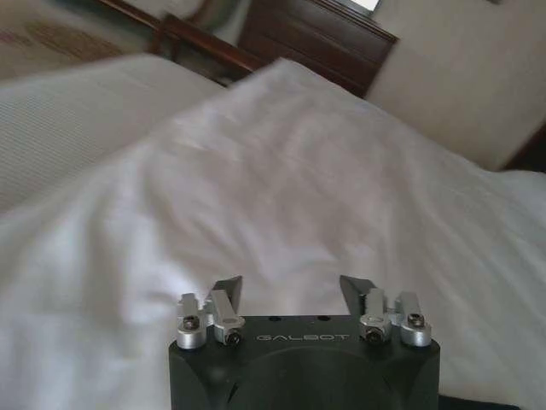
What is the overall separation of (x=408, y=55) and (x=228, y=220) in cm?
313.4

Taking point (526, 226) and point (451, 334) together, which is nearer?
point (451, 334)

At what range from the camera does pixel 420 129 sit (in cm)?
321.8

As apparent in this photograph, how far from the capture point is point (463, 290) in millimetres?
526

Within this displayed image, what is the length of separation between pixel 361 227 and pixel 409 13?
2971mm

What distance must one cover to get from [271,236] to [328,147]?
1.312 ft

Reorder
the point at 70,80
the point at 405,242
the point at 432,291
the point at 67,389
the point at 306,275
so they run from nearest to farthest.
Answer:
the point at 67,389 → the point at 306,275 → the point at 432,291 → the point at 405,242 → the point at 70,80

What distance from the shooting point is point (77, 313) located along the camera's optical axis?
10.11 inches

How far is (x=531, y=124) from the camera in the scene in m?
3.031

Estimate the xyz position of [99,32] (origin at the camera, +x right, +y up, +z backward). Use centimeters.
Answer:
(-131.2, 132.5, -250.8)

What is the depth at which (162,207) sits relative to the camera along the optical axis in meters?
0.380

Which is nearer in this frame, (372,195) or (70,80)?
(372,195)

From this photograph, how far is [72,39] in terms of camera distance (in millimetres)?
2215

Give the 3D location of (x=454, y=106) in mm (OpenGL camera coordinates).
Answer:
(1656, 947, -3075)

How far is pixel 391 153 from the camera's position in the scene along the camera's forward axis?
90.7 centimetres

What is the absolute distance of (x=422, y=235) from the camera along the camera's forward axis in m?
0.613

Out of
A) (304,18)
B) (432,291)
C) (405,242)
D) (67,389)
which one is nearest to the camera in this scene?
(67,389)

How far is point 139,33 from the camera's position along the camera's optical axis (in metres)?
2.876

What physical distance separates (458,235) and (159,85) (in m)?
0.975

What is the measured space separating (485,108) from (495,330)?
3206 mm

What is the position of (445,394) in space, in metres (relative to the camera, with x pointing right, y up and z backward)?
(0.184, -0.198, -0.359)

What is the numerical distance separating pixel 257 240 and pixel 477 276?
418 millimetres

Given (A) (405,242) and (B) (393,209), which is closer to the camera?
(A) (405,242)
